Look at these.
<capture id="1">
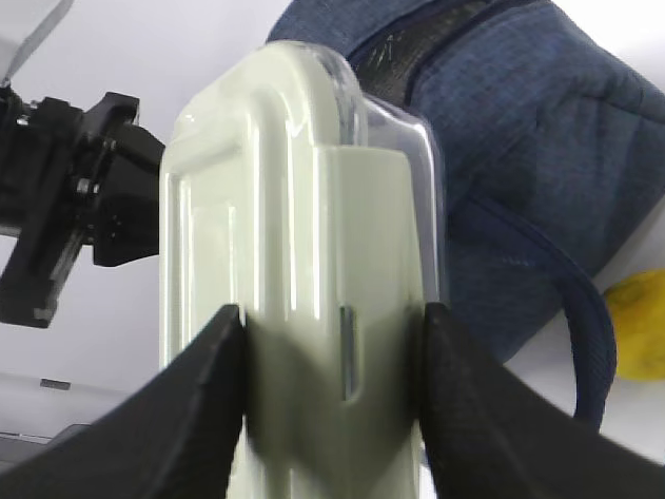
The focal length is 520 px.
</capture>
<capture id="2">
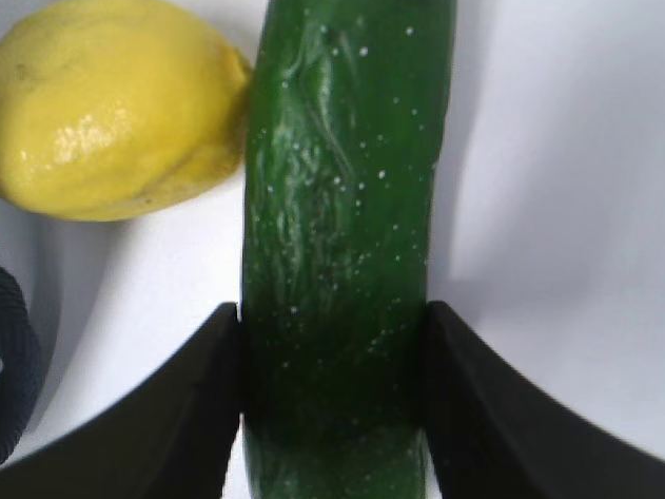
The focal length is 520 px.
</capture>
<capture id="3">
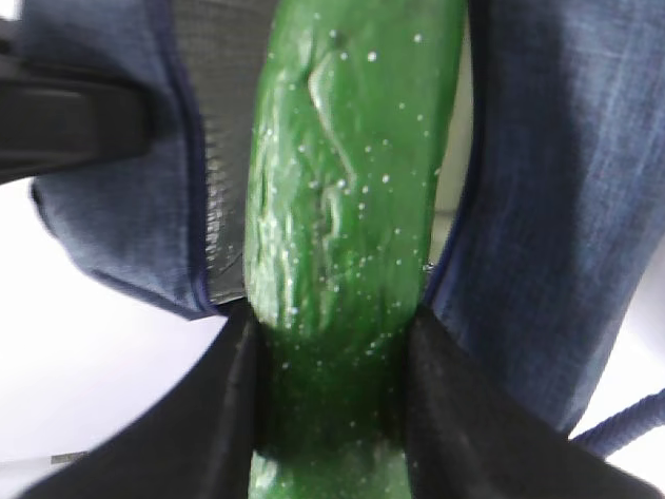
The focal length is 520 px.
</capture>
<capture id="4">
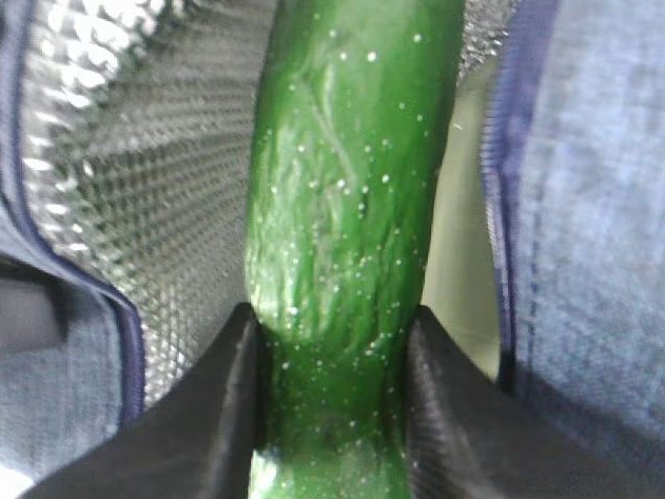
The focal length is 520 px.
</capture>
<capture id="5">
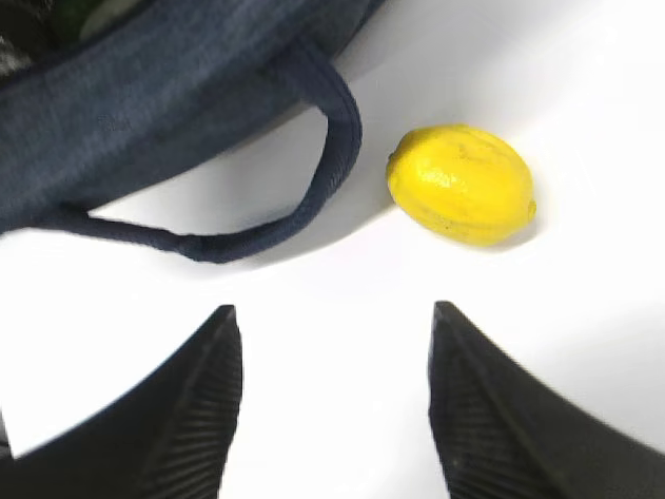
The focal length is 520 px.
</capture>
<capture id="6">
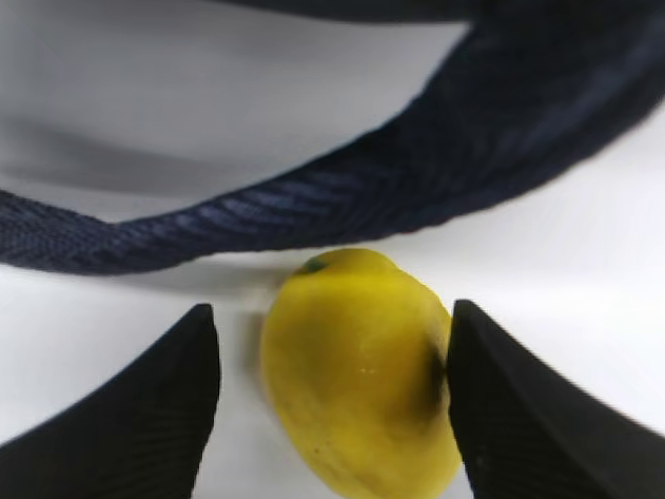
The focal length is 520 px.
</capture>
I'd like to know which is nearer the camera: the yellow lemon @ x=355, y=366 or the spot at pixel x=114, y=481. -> Going with the spot at pixel x=114, y=481.
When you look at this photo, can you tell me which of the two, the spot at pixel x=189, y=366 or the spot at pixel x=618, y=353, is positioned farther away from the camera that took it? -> The spot at pixel x=618, y=353 is further.
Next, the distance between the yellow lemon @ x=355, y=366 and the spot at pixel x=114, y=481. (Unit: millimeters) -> About 58 millimeters apart.
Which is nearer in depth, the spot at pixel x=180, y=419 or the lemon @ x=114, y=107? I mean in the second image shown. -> The closer one is the spot at pixel x=180, y=419.
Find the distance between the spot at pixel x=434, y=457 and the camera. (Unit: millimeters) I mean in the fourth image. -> That's 81 millimeters.
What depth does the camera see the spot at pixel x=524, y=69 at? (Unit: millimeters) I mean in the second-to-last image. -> About 299 millimeters.
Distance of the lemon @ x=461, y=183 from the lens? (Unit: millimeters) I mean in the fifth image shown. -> I'd say 251 millimeters.
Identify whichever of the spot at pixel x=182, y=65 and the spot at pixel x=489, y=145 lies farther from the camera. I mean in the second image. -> the spot at pixel x=489, y=145
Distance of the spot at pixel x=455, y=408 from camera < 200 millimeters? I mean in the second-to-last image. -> yes
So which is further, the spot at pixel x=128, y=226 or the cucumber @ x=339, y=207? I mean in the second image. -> The spot at pixel x=128, y=226, it's more distant.
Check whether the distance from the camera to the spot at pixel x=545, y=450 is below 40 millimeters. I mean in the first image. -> no
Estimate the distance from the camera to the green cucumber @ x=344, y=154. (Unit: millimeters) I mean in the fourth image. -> About 83 millimeters from the camera.
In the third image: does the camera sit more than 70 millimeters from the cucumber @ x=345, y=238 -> yes
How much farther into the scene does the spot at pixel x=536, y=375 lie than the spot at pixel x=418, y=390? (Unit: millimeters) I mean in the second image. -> Depth difference is 30 millimeters.
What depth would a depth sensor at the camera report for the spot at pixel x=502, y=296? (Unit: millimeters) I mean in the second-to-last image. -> Around 273 millimeters.
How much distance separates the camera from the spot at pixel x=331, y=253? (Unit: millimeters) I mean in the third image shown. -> Depth: 88 millimeters.
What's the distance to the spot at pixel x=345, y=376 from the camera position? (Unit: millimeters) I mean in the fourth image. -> It's roughly 95 millimeters from the lens.
